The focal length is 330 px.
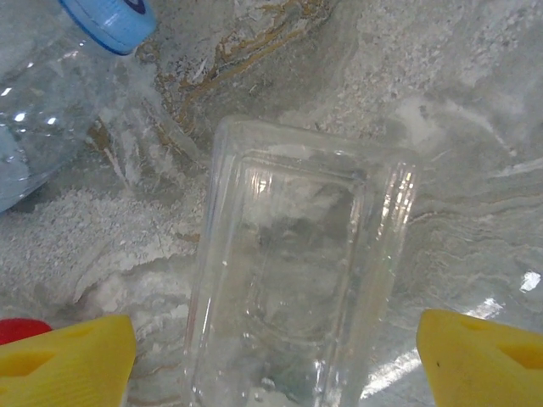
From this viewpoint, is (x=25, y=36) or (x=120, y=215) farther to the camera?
(x=120, y=215)

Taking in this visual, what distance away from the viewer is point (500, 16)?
114 millimetres

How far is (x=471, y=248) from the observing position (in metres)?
0.126

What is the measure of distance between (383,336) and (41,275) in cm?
18.8

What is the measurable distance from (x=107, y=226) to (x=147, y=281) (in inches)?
1.39

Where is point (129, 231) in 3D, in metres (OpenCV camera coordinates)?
(-0.073, 0.014, 0.168)

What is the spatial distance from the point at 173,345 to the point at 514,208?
16.5 centimetres

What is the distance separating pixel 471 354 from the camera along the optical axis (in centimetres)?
7.0

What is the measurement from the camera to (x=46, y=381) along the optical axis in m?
0.060

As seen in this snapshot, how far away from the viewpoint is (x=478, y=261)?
0.126 metres

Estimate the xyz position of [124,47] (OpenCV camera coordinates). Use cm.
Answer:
(-5.3, -5.6, 11.7)

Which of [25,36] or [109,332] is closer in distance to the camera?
[109,332]

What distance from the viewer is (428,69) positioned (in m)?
0.122

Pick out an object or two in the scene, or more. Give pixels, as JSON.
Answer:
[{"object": "clear bottle", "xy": [297, 281]}]

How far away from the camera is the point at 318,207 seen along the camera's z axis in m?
0.140

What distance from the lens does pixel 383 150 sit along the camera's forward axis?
130 millimetres

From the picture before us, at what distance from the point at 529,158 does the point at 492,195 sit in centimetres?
1.7

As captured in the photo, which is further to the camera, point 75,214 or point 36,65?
point 75,214
